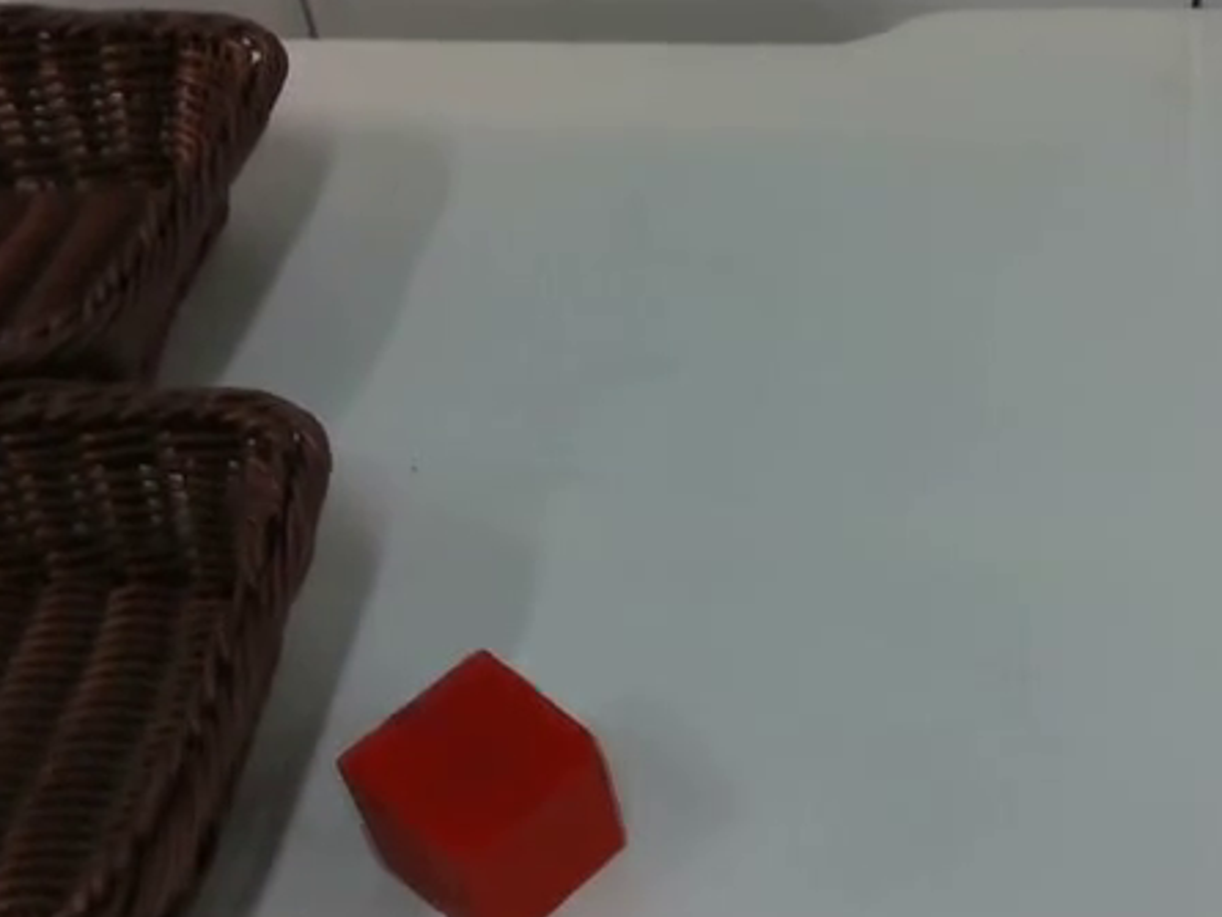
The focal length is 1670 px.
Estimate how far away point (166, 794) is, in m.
0.398
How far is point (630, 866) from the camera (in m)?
0.455
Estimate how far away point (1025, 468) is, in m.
0.548
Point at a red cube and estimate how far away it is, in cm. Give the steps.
Pixel: (479, 789)
Edges: (405, 706), (571, 893)
Size in the image = √((571 − 405)² + (893 − 706)²) = 250 px
Real size ≈ 6.6 cm
Distance from the camera = focal length × real size ÷ size in the image = 1670 × 6.6 ÷ 250 = 44.1 cm
